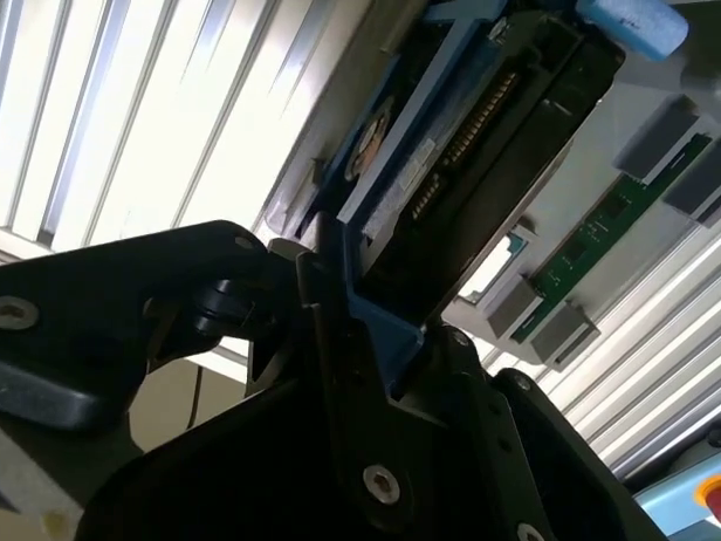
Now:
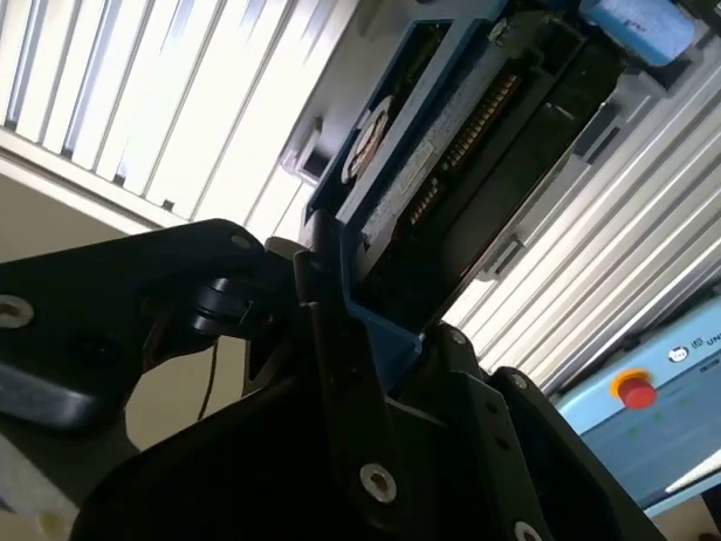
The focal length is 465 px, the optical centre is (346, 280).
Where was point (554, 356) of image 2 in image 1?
[617, 446]
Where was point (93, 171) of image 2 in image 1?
[8, 228]
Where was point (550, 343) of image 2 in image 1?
[614, 432]
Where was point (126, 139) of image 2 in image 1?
[51, 186]
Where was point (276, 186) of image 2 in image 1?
hidden
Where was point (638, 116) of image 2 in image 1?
out of view
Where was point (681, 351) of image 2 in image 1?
out of view
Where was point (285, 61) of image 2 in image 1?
[268, 78]
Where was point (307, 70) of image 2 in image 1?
[300, 91]
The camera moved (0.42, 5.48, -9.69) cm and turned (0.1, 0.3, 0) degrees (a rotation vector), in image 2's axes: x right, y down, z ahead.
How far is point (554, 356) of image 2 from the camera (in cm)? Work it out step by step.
In image 1: (617, 446)
Lens distortion: small
With the camera's turn undone = (617, 446) rotated by (-0.1, -0.3, 0) degrees = (614, 446)
Disparity in y = 446 - 356 = 90 px
Pixels from centre = 446 - 280 = 166 px
Depth = (focal length * move down - pixels from centre * move ahead) / disparity = (465 * 5.48 - 166 * (-9.69)) / 90 = (2548.2 - (-1608.54)) / 90 = 4156.74 / 90 = 46.2 cm
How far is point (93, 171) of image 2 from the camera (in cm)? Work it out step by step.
In image 1: (8, 228)
Lens distortion: small
With the camera's turn undone = (8, 228) rotated by (-0.1, -0.3, 0) degrees = (4, 229)
Disparity in x = 4 - 93 = -89 px
Pixels from centre = 4 - 346 = -342 px
Depth = (focal length * move right - pixels from centre * move ahead) / disparity = (465 * 0.42 - (-342) * (-9.69)) / (-89) = (195.3 - 3313.98) / (-89) = -3118.68 / (-89) = 35.0 cm
